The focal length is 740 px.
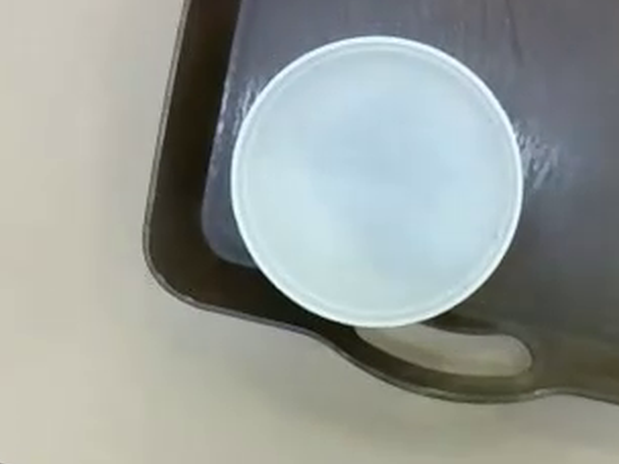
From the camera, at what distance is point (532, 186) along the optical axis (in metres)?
0.330

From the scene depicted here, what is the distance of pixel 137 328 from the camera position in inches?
14.43

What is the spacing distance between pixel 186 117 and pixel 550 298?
0.188 m

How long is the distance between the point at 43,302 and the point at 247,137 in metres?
0.159

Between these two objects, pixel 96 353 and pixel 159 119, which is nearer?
pixel 159 119

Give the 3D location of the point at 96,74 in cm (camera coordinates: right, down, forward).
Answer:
(-10.6, -8.1, 35.5)

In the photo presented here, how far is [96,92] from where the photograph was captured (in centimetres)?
35.6

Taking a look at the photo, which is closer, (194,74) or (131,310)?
(194,74)

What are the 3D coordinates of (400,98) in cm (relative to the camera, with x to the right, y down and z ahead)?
(3.5, -5.3, 28.5)

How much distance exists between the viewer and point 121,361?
37.0 centimetres

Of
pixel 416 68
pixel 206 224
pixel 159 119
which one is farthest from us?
pixel 206 224

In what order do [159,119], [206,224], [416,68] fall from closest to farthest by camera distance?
[416,68]
[159,119]
[206,224]

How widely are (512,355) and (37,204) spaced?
0.818 feet

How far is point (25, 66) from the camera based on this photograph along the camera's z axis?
36.0 cm

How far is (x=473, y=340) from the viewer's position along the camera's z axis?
0.340 metres

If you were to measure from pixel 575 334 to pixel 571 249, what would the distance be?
0.041m

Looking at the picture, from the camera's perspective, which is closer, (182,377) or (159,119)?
(159,119)

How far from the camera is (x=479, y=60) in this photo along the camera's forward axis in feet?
1.071

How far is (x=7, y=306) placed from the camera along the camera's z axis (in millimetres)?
376

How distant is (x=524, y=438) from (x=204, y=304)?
17.0 centimetres

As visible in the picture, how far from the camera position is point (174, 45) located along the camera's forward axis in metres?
0.349

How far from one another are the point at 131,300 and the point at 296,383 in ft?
0.306

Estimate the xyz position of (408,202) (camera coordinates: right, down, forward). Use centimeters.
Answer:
(3.9, -1.2, 29.2)
